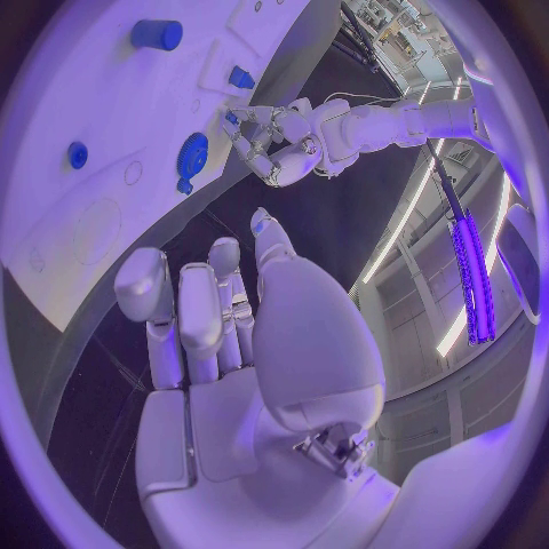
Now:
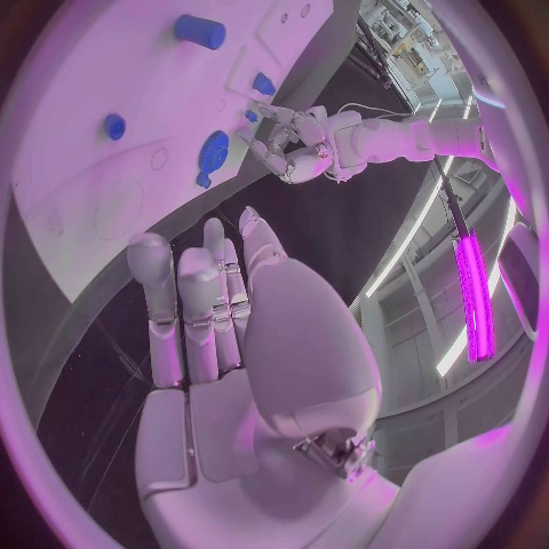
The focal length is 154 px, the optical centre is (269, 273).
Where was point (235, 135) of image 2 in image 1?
[214, 135]
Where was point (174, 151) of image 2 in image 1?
[148, 162]
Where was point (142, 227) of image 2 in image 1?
[124, 243]
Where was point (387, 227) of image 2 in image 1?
[380, 212]
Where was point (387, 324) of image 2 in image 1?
[385, 308]
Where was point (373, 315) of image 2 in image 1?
[371, 300]
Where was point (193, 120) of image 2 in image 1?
[166, 127]
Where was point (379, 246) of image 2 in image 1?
[373, 232]
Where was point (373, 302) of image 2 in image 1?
[370, 288]
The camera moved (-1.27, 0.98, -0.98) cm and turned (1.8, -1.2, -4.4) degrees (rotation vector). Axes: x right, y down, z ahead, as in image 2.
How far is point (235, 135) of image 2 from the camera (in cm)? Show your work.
Match in image 1: (214, 135)
Lens distortion: too large to triangulate
Depth ~ 23.7 cm
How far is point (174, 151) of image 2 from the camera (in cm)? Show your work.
Match in image 1: (148, 162)
Lens distortion: too large to triangulate
Depth ~ 14.1 cm
